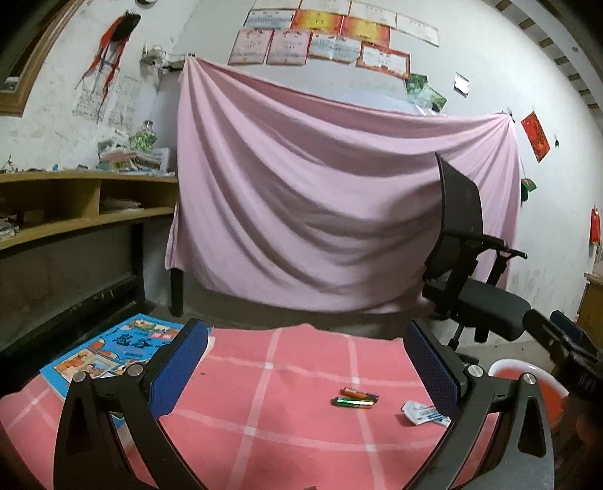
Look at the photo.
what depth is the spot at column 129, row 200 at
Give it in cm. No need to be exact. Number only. 72
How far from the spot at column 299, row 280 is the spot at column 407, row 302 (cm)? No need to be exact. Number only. 52
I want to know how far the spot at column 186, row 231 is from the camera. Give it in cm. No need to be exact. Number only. 89
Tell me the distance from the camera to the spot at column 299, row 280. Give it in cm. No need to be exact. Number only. 98
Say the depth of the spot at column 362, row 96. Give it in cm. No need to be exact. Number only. 87
